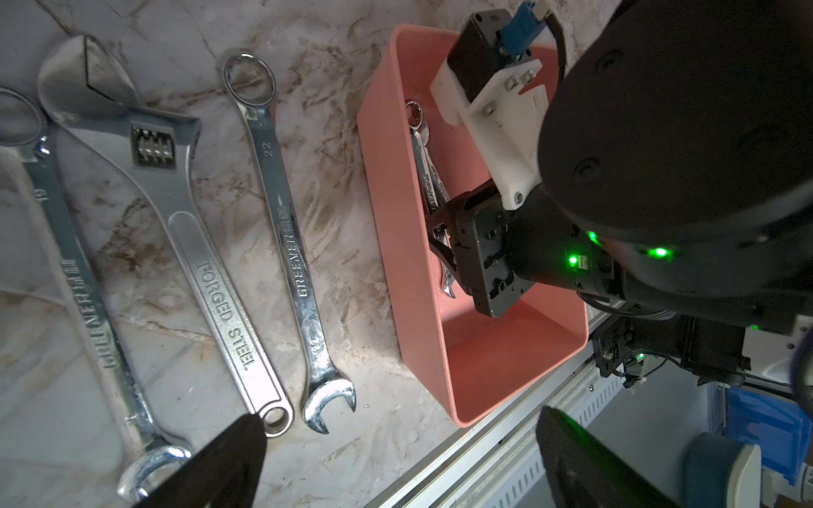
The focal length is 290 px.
The long wrench at (153, 450) lies ahead of the gripper tips, along the gripper axis, by 4.7 centimeters.
The horizontal offset in the image from the tool tip to the long wrench at (153, 450) is 15.5 centimeters left.
Relative to the jaws, the side-to-side position of the salmon-pink storage box at (475, 357) is 6.8 centimeters right.
The salmon-pink storage box at (475, 357) appears at a camera distance of 26.2 centimeters.
